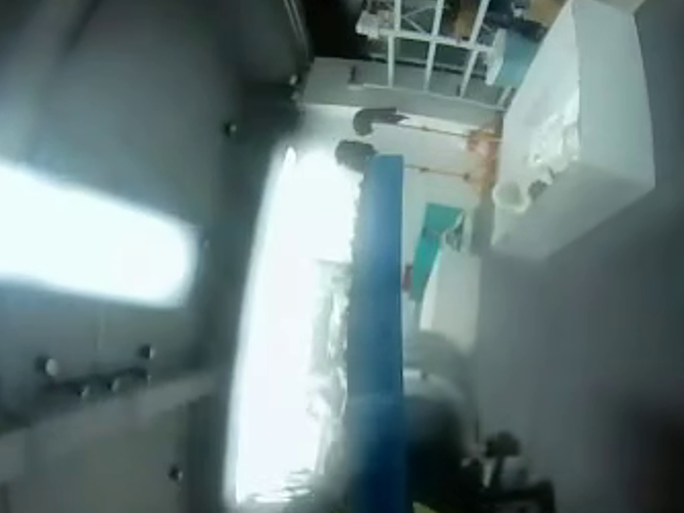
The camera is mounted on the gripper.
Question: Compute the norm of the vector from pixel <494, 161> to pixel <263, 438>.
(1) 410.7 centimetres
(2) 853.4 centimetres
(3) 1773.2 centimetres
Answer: (1) 410.7 centimetres

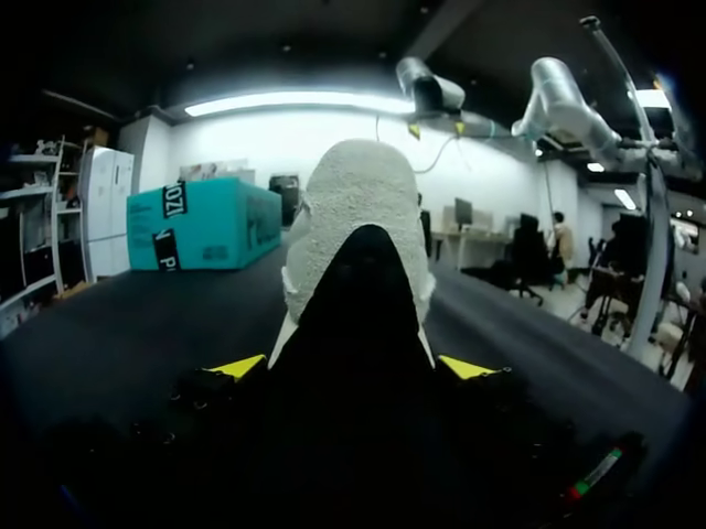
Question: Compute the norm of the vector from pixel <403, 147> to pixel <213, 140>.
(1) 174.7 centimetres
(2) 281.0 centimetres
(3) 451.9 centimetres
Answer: (2) 281.0 centimetres

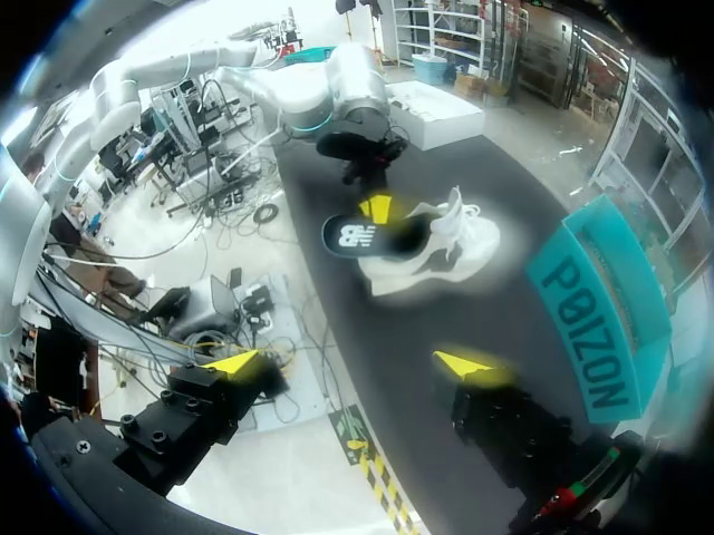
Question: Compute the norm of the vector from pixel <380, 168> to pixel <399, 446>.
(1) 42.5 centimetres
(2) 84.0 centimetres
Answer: (1) 42.5 centimetres

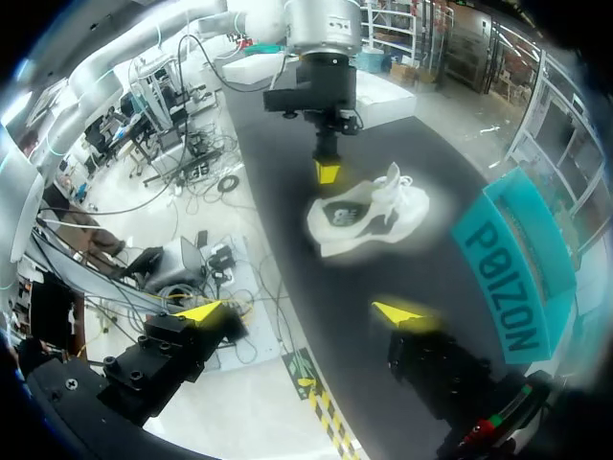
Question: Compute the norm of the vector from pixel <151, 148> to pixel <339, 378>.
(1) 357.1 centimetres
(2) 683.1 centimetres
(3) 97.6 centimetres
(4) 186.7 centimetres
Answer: (1) 357.1 centimetres

